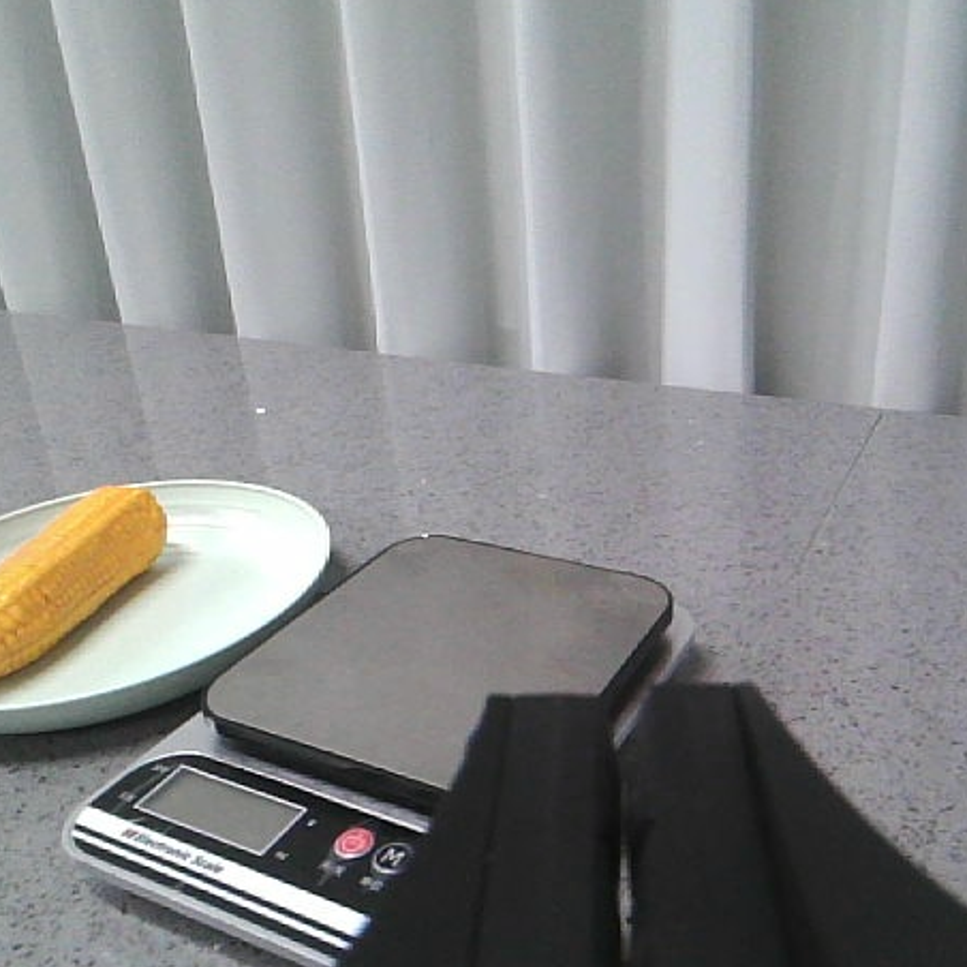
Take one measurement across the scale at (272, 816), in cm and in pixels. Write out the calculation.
Physical span ≈ 20.0 cm
Edge pixels: (165, 906), (600, 570)
Apparent span = sqrt((600 - 165)^2 + (906 - 570)^2) = 550 px
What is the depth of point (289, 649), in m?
0.398
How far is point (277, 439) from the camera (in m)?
0.686
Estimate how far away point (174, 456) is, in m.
0.665
